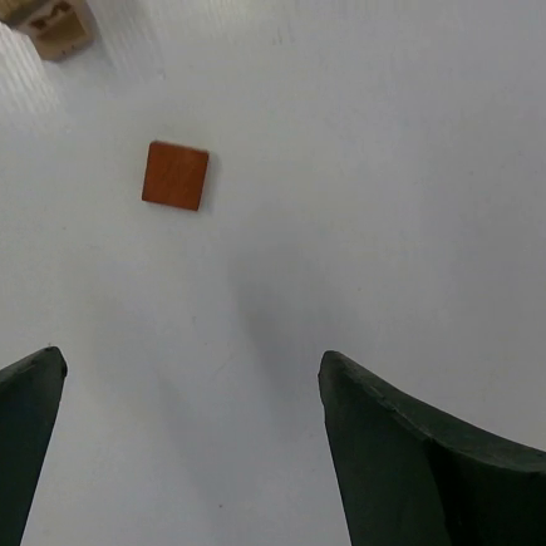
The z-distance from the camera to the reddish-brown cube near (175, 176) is 9.8 inches.
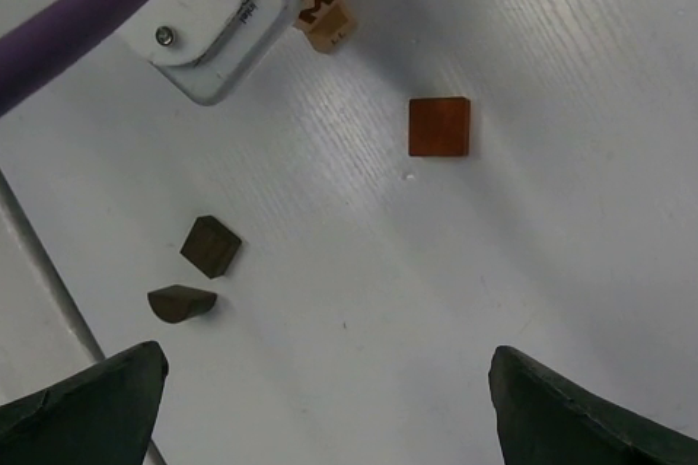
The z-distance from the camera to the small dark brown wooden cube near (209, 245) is 14.5 inches.
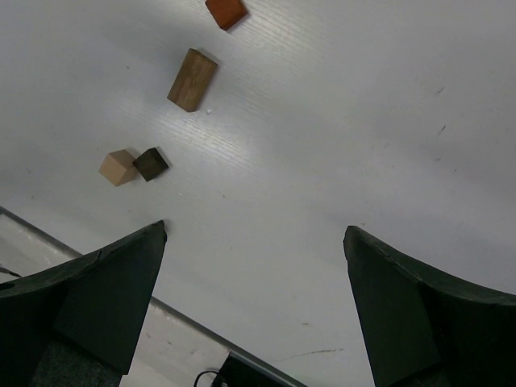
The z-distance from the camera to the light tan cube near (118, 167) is 14.6 inches.
